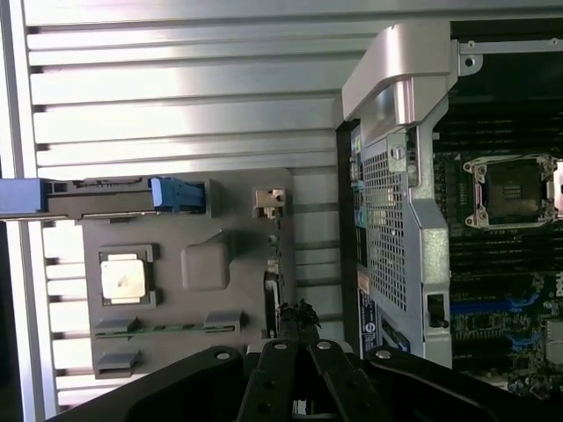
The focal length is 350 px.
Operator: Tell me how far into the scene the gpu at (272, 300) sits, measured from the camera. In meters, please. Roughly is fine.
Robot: Looks like 0.29 meters.
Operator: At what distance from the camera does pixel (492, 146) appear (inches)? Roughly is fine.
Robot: Around 14 inches.
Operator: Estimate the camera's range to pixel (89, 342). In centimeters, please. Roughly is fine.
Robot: Somewhere near 37 centimeters.
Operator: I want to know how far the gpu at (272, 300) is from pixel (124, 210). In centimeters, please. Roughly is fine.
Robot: My estimate is 14 centimeters.
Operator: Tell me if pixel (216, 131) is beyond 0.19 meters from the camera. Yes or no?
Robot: yes
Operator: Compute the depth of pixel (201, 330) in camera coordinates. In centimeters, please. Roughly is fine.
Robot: Estimated at 34 centimeters.
